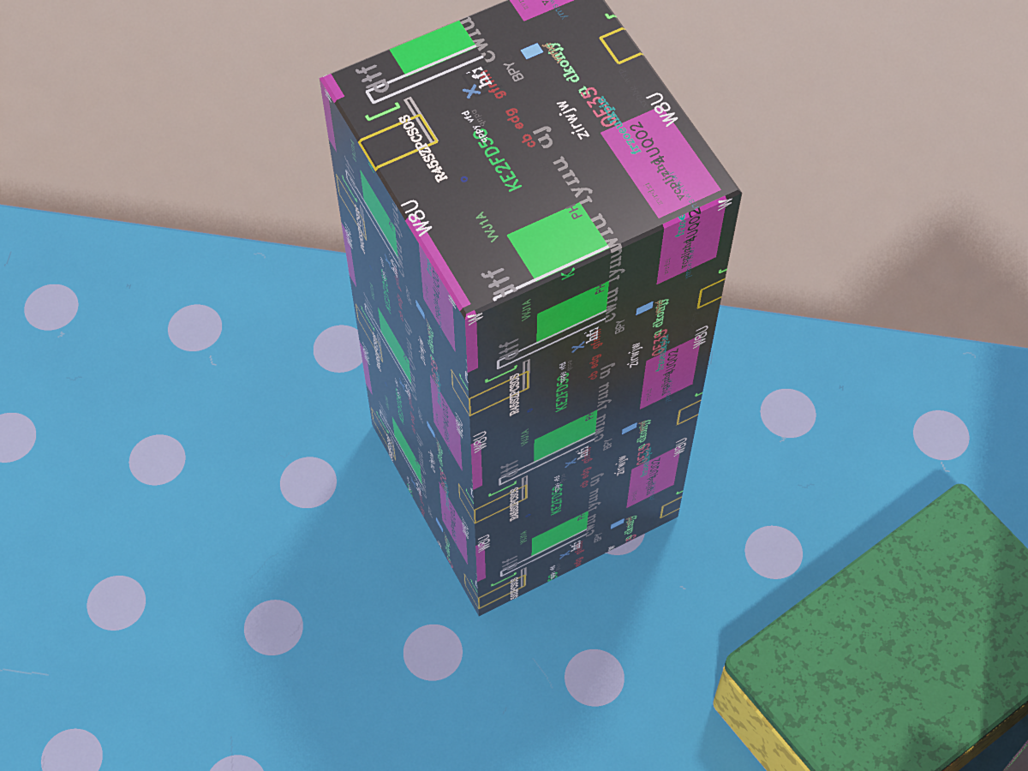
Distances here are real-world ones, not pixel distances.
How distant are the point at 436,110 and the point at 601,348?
7.1 cm

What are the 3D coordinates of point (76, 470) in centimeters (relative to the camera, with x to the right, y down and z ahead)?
(-14.0, 2.7, 57.7)

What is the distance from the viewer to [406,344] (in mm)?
469

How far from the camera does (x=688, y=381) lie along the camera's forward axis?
0.483 metres

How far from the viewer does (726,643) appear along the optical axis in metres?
0.549

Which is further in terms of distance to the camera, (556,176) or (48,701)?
(48,701)

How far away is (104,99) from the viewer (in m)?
1.129

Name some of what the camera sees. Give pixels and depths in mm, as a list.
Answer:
- box (529, 282): 397 mm

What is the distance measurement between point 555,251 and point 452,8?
624 millimetres

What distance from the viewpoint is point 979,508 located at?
0.527 m

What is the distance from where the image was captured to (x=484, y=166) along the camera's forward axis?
1.350 ft

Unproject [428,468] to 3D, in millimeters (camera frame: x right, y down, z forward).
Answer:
(-25, 24, 520)

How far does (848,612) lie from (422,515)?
0.138 meters

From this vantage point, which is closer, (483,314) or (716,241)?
(483,314)

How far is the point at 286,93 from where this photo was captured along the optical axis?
3.584 ft

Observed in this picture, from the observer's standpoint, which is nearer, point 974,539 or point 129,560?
point 974,539

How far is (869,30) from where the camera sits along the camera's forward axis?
95.7 centimetres

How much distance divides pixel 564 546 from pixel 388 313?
0.106 metres
